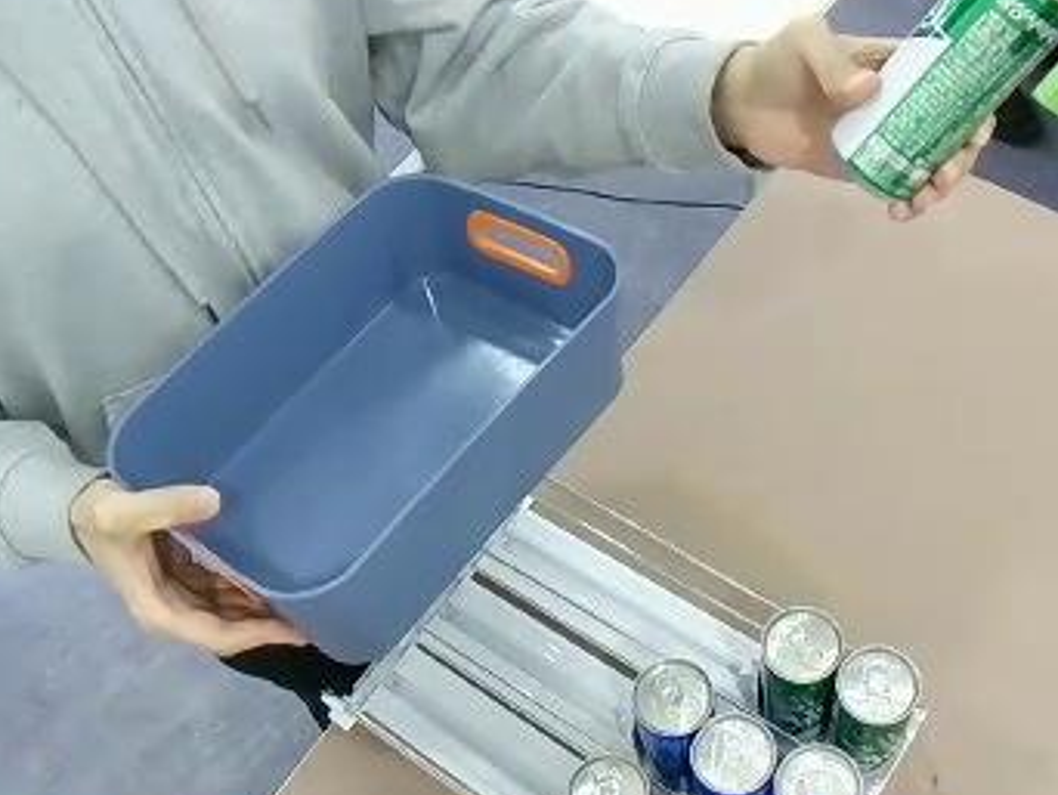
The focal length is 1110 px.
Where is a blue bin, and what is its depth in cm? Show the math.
Pixel: (397, 388)
Edge pixels: (226, 571), (536, 218)
Apparent size = sqrt((536 - 226)^2 + (571 - 218)^2) = 470 px
Real size ≈ 28.7 cm
Depth = focal length * real size / apparent size = 1110 * 28.7 / 470 = 67.8 cm
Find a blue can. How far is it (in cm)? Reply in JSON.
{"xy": [672, 691], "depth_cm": 67.9}
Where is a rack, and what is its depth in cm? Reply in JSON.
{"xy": [508, 685], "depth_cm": 84.2}
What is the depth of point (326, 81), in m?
0.682
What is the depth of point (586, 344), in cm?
63.0
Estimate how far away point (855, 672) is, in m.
0.663
